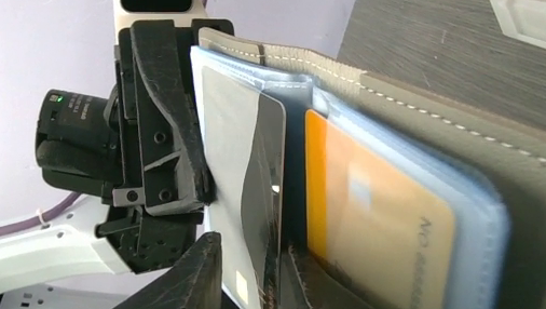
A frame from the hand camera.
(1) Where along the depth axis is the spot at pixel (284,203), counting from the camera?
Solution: That's 12.7 centimetres.
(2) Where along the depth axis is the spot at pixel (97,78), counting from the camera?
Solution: That's 68.7 centimetres.
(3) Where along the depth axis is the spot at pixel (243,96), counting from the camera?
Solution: That's 13.2 centimetres.
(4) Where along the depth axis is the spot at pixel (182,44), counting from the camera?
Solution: That's 24.6 centimetres.
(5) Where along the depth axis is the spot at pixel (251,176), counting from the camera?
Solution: That's 13.7 centimetres.
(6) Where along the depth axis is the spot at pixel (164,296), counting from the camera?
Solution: That's 8.7 centimetres.
